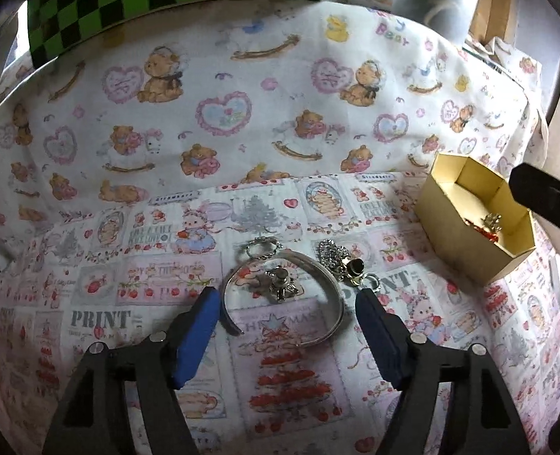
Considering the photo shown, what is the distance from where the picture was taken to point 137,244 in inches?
5.46

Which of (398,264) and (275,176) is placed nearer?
(398,264)

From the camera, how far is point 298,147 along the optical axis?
168 millimetres

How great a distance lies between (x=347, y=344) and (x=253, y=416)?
6.2cm

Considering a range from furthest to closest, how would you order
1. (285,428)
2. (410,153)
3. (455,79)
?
(410,153) > (455,79) > (285,428)

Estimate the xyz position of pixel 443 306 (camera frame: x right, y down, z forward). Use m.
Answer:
(0.108, 0.052, 0.118)

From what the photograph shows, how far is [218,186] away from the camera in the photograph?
178mm

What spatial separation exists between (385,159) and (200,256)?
0.178 metres

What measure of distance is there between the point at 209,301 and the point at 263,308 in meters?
0.033

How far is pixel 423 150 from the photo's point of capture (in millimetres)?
189

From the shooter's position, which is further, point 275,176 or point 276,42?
point 275,176

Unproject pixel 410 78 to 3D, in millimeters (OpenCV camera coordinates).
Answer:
(98, -114, 127)

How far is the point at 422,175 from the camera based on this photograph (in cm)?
20.5

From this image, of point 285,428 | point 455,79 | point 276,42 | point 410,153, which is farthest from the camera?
point 410,153

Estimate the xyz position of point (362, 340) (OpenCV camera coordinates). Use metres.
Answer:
(0.045, 0.062, 0.110)

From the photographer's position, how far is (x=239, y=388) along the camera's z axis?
92 millimetres

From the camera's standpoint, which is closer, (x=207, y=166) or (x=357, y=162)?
(x=207, y=166)

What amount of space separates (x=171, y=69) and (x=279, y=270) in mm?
137

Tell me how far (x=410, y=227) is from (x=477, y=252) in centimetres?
5.9

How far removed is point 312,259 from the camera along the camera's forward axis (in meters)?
0.143

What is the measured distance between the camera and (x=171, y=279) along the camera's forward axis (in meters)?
0.126

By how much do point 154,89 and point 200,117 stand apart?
3.7 centimetres

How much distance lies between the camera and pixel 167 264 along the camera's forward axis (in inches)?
5.21
